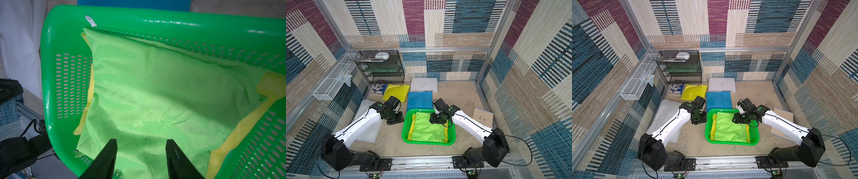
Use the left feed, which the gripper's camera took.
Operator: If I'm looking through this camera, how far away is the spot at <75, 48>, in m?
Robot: 0.187 metres
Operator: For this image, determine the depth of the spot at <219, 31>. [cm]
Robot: 8.4 centimetres
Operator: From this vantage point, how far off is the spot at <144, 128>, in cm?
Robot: 16.7 centimetres
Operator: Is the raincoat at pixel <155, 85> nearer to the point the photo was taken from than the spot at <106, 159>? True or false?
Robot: false
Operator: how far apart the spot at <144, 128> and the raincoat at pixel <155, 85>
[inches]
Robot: 2.9 inches
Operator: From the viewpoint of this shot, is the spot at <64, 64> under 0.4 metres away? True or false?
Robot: true
